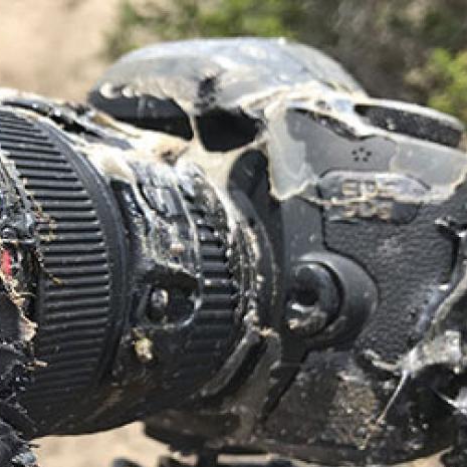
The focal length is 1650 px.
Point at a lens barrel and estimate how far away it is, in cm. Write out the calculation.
Location: (107, 263)
Endpoints: (32, 98), (168, 408)
Apparent size = √((168 − 32)² + (408 − 98)²) = 339 px
Physical size ≈ 9.1 cm
Distance from the camera = focal length × physical size ÷ apparent size = 1650 × 9.1 ÷ 339 = 44.3 cm
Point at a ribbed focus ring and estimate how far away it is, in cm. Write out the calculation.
Location: (62, 266)
Endpoints: (41, 125), (74, 430)
Apparent size = √((74 − 41)² + (430 − 125)²) = 307 px
Physical size ≈ 8.0 cm
Distance from the camera = focal length × physical size ÷ apparent size = 1650 × 8.0 ÷ 307 = 43.0 cm
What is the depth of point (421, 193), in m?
0.528
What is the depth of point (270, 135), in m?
0.533
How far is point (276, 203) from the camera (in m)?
0.524
